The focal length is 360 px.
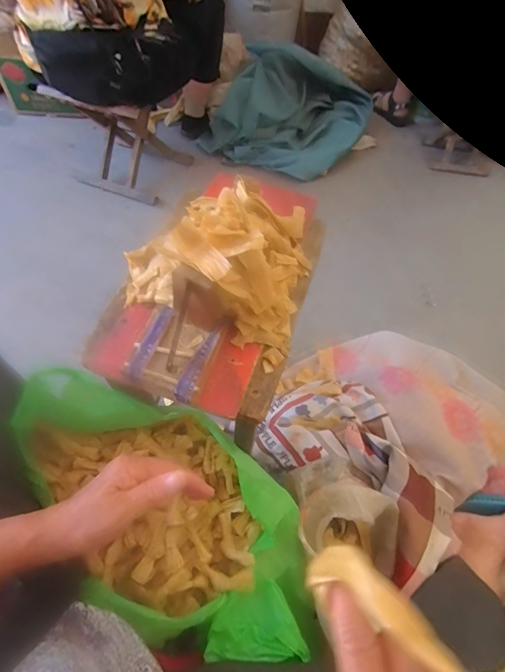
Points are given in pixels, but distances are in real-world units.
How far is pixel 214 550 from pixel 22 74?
68.24 inches

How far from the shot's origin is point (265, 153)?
4.350ft

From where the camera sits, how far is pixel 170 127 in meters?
1.479

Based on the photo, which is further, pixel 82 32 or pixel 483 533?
pixel 82 32

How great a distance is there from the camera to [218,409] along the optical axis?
1.244 feet

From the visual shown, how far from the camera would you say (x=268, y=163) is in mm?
1309

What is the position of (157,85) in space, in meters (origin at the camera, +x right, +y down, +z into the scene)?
(-0.259, -0.685, 0.988)

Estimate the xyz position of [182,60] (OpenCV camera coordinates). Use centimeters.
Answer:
(-22.0, -87.1, 114.6)

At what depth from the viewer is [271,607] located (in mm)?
451

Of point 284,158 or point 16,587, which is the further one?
point 284,158

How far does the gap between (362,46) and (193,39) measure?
85.6 cm

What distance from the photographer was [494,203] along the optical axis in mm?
1299

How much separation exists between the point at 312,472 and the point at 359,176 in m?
1.126

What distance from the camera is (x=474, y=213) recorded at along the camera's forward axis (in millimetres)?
1269

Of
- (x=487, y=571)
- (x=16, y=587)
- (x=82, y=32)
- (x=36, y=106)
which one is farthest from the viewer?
(x=36, y=106)

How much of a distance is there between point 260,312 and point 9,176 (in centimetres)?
134.2

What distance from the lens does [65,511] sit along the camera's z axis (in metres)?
0.296

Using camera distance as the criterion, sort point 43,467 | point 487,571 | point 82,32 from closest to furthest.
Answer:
1. point 43,467
2. point 487,571
3. point 82,32

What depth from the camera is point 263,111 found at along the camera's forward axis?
133.1 centimetres

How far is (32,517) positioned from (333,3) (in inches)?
85.14

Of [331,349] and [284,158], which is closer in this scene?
[331,349]

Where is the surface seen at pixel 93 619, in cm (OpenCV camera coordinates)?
(-15.6, 27.8, 35.5)

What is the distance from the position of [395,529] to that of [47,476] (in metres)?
0.531
